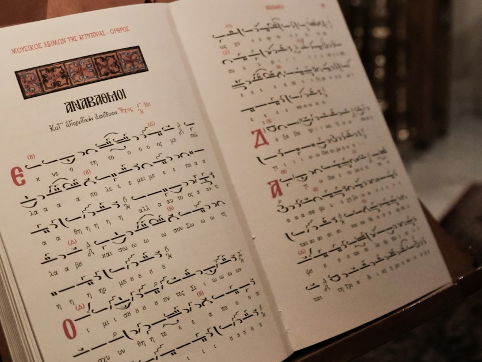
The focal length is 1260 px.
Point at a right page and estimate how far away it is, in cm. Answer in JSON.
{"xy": [308, 156], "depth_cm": 106.4}
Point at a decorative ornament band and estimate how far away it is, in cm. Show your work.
Location: (79, 71)
Edges: (19, 84), (144, 58)
Size in the image = √((144 - 19)² + (84 - 58)²) = 128 px
True size ≈ 10.0 cm
Distance = focal length × true size / size in the image = 1260 × 10.0 / 128 = 98.4 cm
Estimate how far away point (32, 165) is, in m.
0.939
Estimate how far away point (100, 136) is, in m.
0.971
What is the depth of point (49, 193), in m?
0.936
